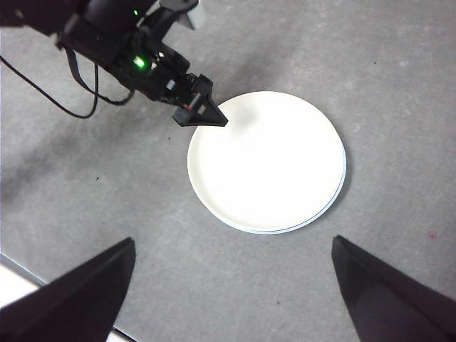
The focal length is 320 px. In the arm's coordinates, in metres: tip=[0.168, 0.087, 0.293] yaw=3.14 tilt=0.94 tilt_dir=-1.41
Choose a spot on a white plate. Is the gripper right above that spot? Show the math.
White plate: pixel (267, 160)
Where the gripper would land: (285, 326)
Gap right in the image ≈ -0.008 m
Gap up in the image ≈ 0.206 m
Image right, in the arm's axes = (cos(yaw), sin(yaw)) = (cos(3.14), sin(3.14)) = (-1.000, 0.002)
Image up, in the arm's axes = (-sin(yaw), cos(yaw)) = (-0.002, -1.000)
Move = gap right × image right + gap up × image up = -0.008 × (-1.000, 0.002) + 0.206 × (-0.002, -1.000) = (0.008, -0.206) m
Target = tip + move = (0.168, 0.087) + (0.008, -0.206) = (0.176, -0.119) m
Distance to move = √(0.008² + (-0.206)²) = 0.206 m
Lined up (within 0.02 m)? 0.206 ≥ 0.02, so no
